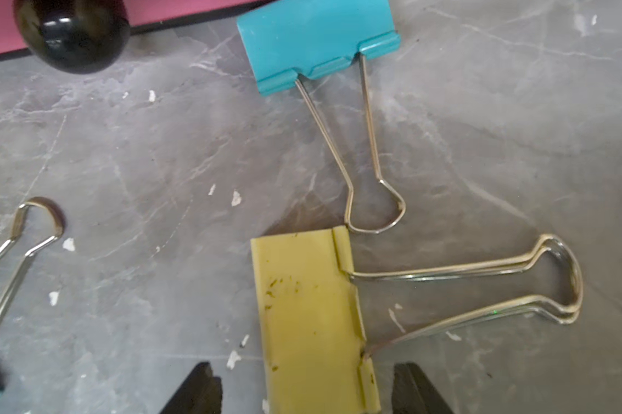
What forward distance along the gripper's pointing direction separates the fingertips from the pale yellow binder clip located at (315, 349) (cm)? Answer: approximately 1.0cm
